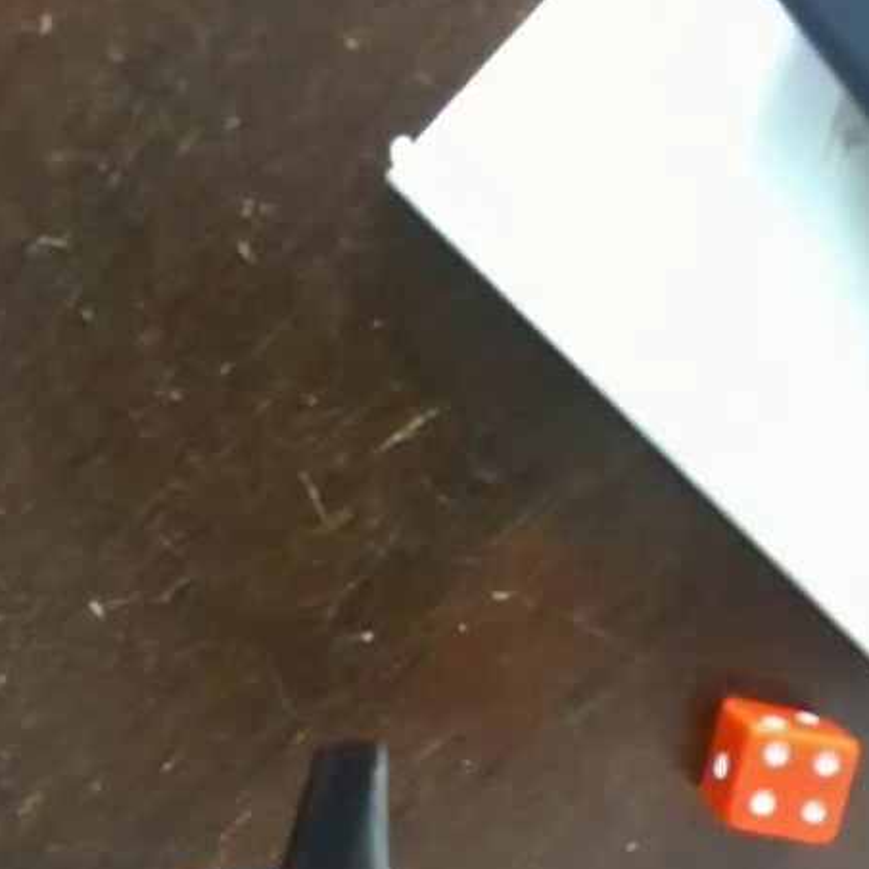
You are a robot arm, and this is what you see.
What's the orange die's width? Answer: approx. 2.0 cm
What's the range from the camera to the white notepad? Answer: approx. 18.6 cm
